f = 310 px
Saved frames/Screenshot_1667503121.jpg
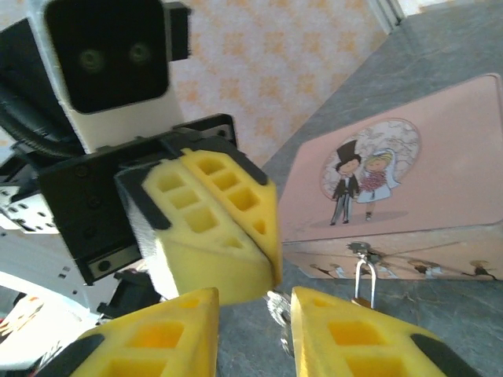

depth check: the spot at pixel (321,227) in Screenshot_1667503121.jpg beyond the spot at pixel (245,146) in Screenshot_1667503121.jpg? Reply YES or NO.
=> NO.
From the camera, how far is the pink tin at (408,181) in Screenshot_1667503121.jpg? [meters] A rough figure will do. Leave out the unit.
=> 0.28
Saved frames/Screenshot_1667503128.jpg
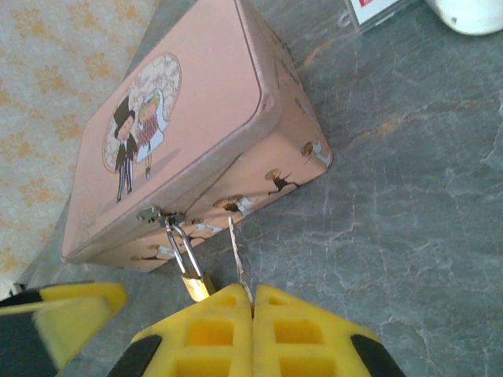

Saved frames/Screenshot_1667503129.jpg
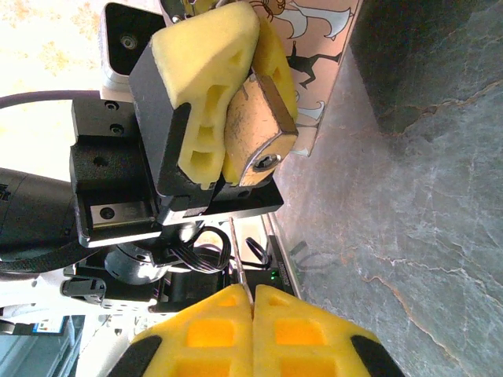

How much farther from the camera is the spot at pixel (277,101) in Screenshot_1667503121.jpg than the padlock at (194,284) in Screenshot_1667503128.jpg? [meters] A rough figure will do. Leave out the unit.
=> 0.49
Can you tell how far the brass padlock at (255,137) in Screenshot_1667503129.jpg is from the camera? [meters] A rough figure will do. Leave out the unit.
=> 0.10
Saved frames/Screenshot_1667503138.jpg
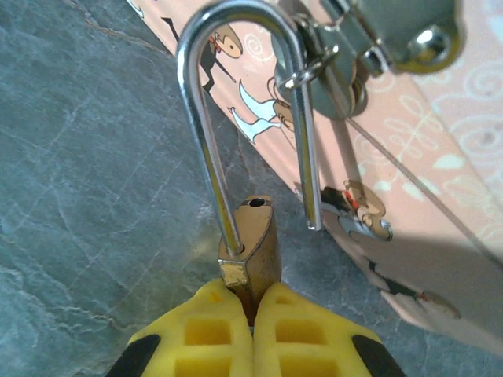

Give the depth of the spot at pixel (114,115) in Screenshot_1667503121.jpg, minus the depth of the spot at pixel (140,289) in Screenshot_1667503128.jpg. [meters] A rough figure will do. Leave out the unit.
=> -0.20
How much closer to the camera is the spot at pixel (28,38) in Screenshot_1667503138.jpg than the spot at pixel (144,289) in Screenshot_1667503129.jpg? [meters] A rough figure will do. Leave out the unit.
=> 0.15
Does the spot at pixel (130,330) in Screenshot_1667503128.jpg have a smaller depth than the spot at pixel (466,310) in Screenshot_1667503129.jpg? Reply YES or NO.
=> NO.
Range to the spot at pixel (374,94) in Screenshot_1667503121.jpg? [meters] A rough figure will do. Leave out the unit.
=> 0.57
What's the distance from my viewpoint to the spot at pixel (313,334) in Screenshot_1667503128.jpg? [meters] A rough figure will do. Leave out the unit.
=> 0.07
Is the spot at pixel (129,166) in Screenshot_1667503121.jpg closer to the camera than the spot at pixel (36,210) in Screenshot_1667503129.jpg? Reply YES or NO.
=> YES.
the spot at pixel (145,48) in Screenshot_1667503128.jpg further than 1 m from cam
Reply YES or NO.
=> NO.
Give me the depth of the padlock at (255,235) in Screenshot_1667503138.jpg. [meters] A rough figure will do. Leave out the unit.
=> 0.08
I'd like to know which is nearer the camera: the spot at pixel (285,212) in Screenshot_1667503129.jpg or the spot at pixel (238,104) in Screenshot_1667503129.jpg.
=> spot at pixel (238,104) in Screenshot_1667503129.jpg
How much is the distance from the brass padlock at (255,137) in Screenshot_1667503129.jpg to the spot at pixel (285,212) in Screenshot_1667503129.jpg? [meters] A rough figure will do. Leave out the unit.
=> 0.34
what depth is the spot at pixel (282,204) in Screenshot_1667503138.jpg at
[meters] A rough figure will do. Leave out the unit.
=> 0.12
